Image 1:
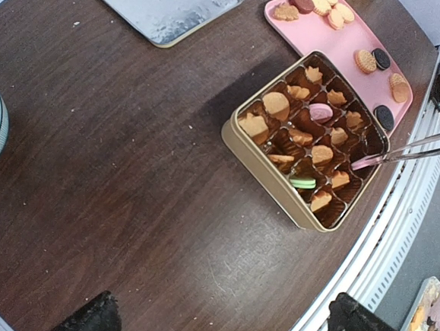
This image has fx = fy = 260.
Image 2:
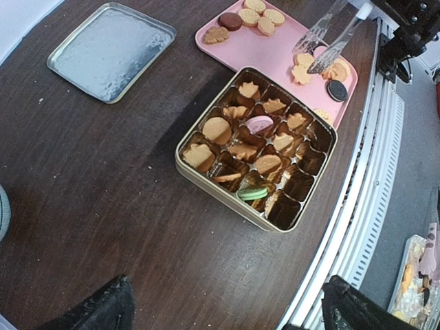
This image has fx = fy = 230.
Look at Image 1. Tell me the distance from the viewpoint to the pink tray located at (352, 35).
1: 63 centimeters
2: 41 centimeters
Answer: 2
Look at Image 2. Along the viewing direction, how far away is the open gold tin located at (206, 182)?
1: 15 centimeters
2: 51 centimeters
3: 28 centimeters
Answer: 3
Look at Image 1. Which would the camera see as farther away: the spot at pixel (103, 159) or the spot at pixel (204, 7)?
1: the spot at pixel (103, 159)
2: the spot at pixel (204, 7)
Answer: 2
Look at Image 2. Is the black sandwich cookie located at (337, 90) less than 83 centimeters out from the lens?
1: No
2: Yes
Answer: 2
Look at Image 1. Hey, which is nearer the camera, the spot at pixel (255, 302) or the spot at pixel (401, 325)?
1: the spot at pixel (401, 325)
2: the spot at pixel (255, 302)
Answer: 2
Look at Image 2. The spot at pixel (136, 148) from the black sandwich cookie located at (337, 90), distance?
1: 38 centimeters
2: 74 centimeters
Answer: 1
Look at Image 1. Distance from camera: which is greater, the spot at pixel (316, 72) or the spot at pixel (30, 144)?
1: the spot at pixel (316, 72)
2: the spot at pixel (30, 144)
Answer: 1
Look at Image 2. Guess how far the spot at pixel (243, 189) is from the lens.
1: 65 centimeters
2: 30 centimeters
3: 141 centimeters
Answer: 2
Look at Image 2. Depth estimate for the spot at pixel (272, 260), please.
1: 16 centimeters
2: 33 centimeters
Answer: 2
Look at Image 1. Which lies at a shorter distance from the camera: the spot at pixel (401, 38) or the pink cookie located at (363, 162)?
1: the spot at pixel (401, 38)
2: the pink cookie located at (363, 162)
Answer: 2
